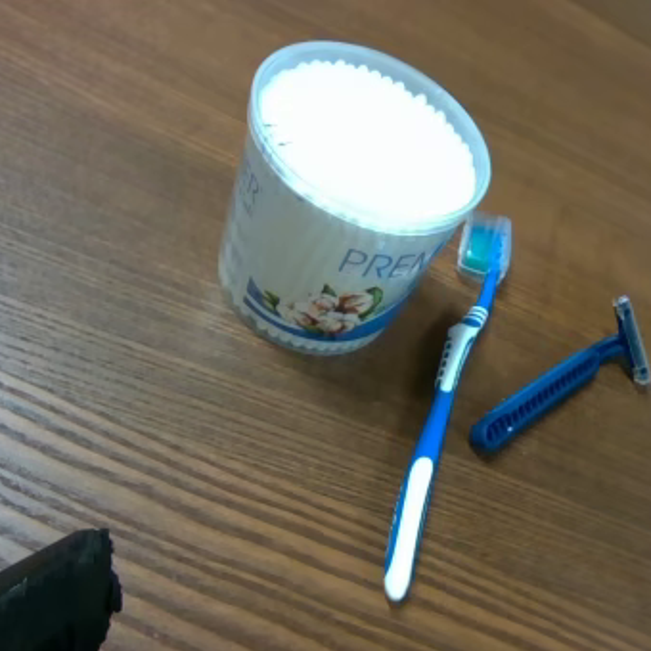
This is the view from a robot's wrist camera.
the white-lidded jar near x=332, y=242 width: 7 cm
the white-lidded jar near x=332, y=242 depth (from camera): 19 cm
length (the white-lidded jar near x=332, y=242): 11 cm
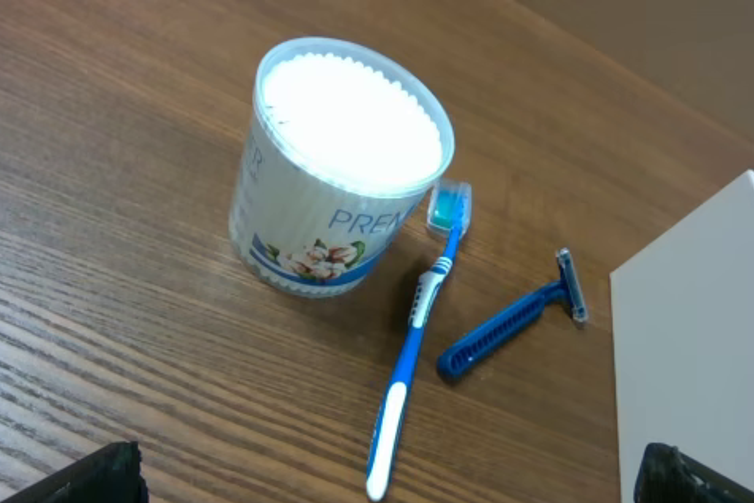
the white-lidded jar near x=323, y=207 depth (from camera): 19 cm
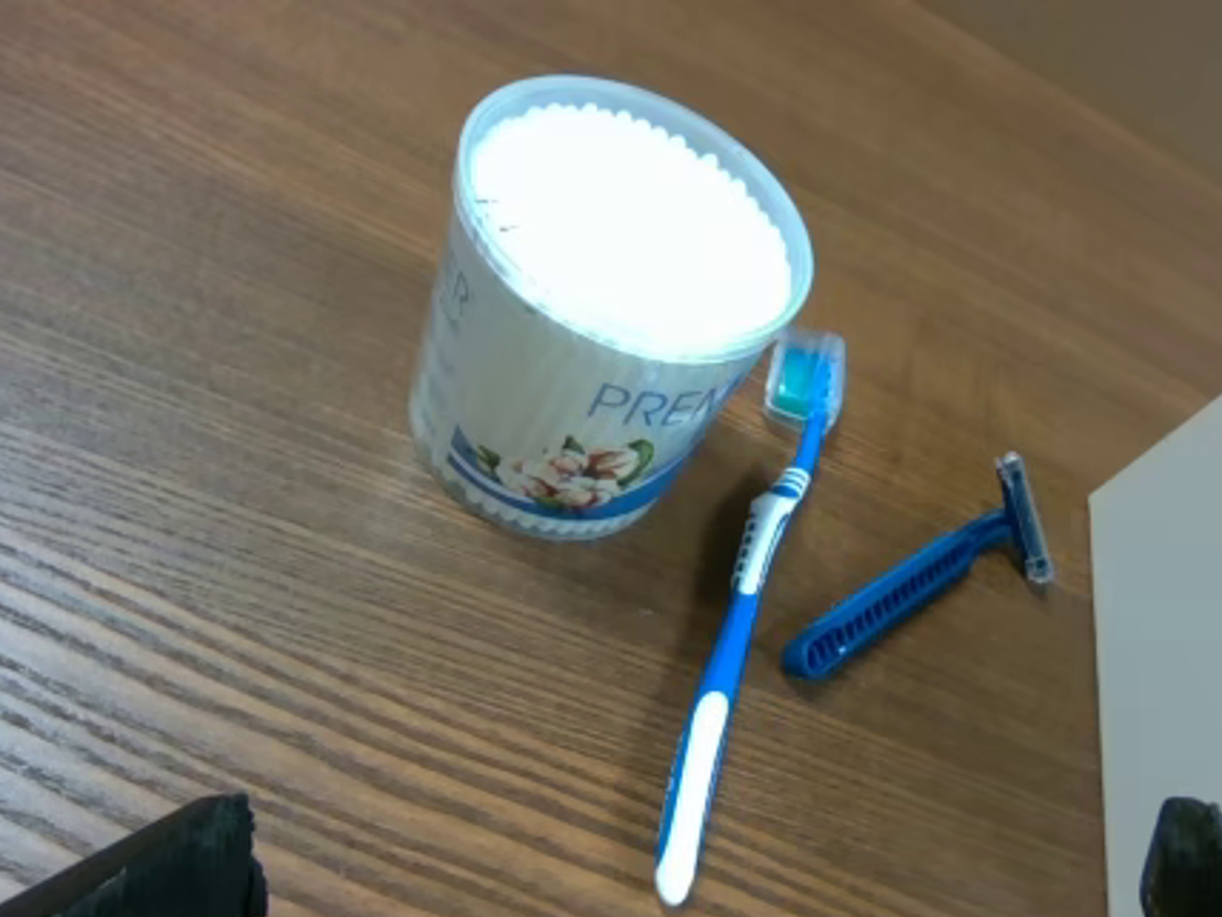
the white-lidded jar near x=563, y=409 depth (from camera): 20 cm
